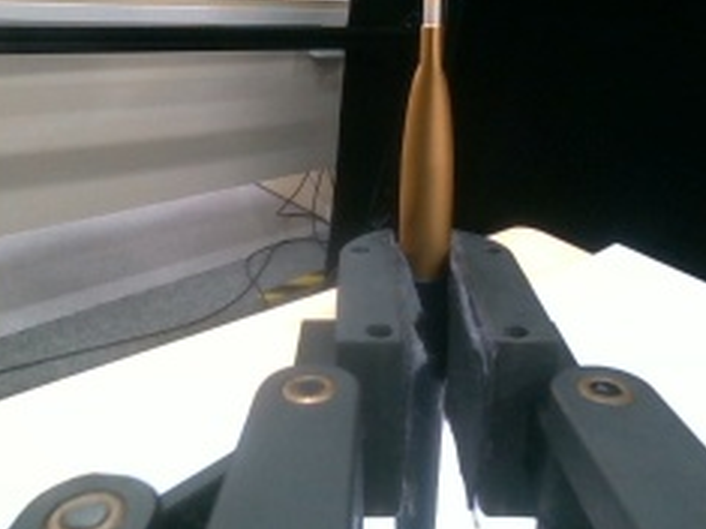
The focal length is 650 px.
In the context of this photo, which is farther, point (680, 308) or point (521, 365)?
point (680, 308)

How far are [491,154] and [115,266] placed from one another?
3.399ft

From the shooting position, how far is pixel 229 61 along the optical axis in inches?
63.08

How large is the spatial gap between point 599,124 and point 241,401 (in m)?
1.19

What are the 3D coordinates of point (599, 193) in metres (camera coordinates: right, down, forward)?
(0.529, -0.152, 1.388)

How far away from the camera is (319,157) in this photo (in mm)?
2005

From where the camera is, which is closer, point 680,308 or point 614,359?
point 614,359

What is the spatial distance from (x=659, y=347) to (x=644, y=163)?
0.93 m

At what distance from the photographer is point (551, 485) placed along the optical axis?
0.234ft

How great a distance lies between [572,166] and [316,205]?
3.233 ft

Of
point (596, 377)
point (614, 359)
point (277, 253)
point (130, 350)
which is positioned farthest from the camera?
point (277, 253)

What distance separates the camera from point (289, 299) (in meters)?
1.79

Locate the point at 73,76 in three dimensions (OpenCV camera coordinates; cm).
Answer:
(-57.5, -38.7, 133.2)

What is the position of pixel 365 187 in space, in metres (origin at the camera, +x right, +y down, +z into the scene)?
(0.029, -0.181, 1.537)

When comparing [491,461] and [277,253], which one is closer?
[491,461]

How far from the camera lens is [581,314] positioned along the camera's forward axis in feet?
1.67

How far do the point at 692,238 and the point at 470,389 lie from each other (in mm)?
1339

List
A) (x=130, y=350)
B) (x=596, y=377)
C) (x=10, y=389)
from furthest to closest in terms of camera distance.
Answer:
(x=130, y=350) → (x=10, y=389) → (x=596, y=377)

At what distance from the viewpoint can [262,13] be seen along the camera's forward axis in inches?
61.49

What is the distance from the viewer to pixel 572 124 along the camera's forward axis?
4.600ft

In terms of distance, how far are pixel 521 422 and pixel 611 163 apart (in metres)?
1.40

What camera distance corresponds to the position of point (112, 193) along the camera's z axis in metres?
1.52

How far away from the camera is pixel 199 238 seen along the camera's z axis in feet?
6.49
